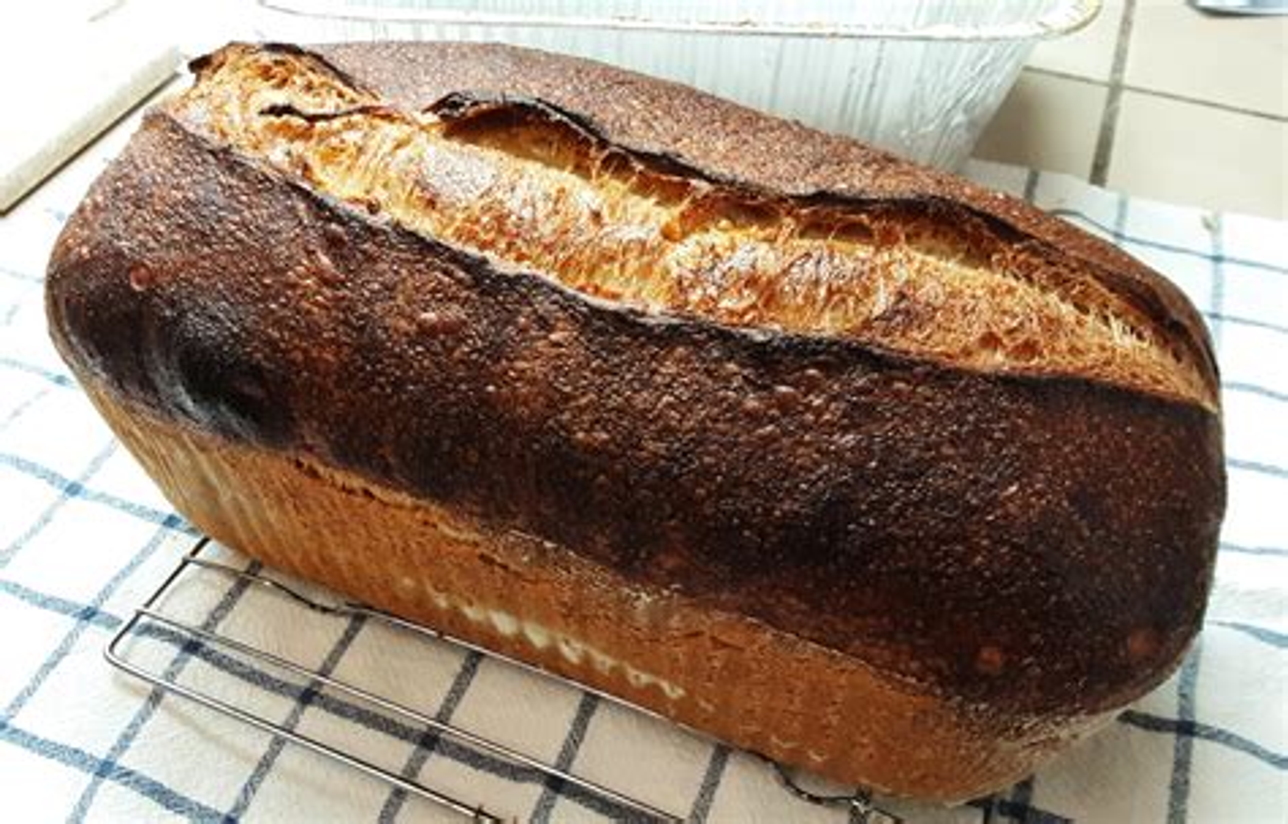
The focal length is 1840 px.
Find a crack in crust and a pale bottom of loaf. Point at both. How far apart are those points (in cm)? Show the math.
Crack in crust: at (686, 227), depth ≈ 42.7 cm
Pale bottom of loaf: at (588, 615), depth ≈ 43.6 cm
Difference across the image ≈ 9.4 cm
Depth difference = 43.6 - 42.7 = 0.9 cm
Straight-line distance = sqrt(difference across the image^2 + depth difference^2) = sqrt(9.4^2 + 0.9^2) = 9.4 cm
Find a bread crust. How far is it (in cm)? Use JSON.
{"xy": [669, 420], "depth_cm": 39.8}
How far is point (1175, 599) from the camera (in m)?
0.395
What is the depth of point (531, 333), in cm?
40.8
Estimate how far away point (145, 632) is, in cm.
48.4
